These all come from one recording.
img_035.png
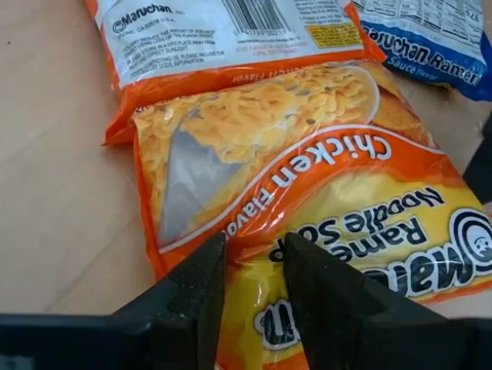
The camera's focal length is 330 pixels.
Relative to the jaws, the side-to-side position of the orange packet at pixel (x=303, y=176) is 0.6 in to the right.
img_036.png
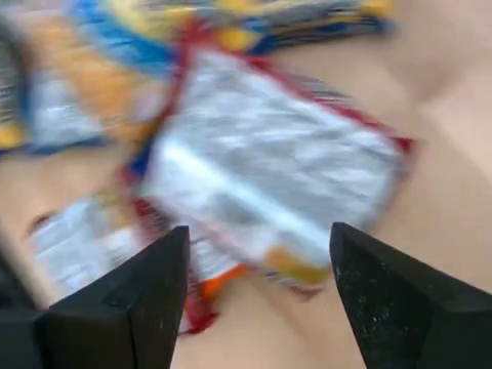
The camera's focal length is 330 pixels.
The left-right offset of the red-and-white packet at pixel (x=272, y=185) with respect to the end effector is 0.6 in to the right.
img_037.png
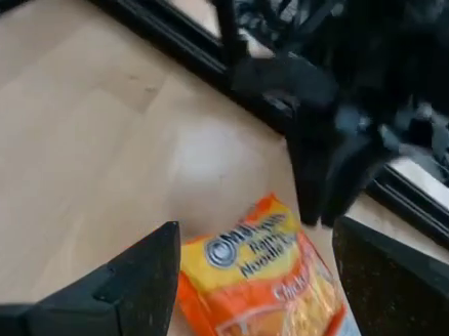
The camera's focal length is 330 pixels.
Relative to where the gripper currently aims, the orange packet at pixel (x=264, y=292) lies 0.8 in to the right and 3.3 in down.
